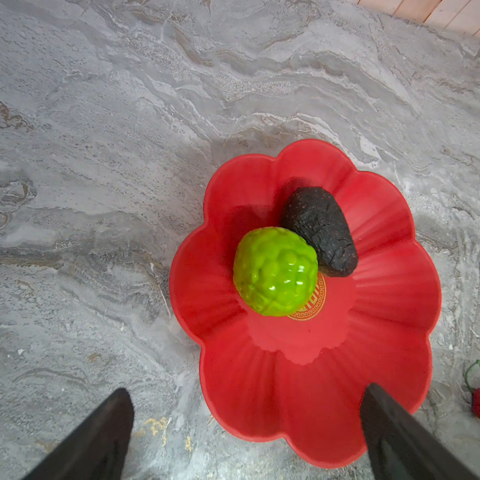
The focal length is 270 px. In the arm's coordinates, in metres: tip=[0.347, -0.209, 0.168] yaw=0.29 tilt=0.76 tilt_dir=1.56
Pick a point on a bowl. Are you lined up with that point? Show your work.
Bowl: at (290, 371)
Going straight down, the gripper lands at: (202, 362)
Error right in the image ≈ 0.088 m
Error up in the image ≈ -0.016 m
Image right, in the arm's axes = (cos(yaw), sin(yaw)) = (cos(0.29), sin(0.29)) = (0.958, 0.286)
Image up, in the arm's axes = (-sin(yaw), cos(yaw)) = (-0.286, 0.958)
Move = error right × image right + error up × image up = 0.088 × (0.958, 0.286) + (-0.016) × (-0.286, 0.958) = (0.089, 0.010) m
Goal = tip + move = (0.347, -0.209) + (0.089, 0.010) = (0.436, -0.199) m
Distance to move = √(0.089² + 0.010²) = 0.090 m
Lined up (within 0.02 m)? 0.090 ≥ 0.02, so no
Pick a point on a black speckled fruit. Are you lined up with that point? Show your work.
Black speckled fruit: at (314, 217)
Going straight down, the gripper lands at: (202, 362)
Error right in the image ≈ 0.092 m
Error up in the image ≈ 0.109 m
Image right, in the arm's axes = (cos(yaw), sin(yaw)) = (cos(0.29), sin(0.29)) = (0.958, 0.286)
Image up, in the arm's axes = (-sin(yaw), cos(yaw)) = (-0.286, 0.958)
Move = error right × image right + error up × image up = 0.092 × (0.958, 0.286) + 0.109 × (-0.286, 0.958) = (0.057, 0.131) m
Goal = tip + move = (0.347, -0.209) + (0.057, 0.131) = (0.404, -0.078) m
Distance to move = √(0.057² + 0.131²) = 0.143 m
Lined up (within 0.02 m)? 0.143 ≥ 0.02, so no
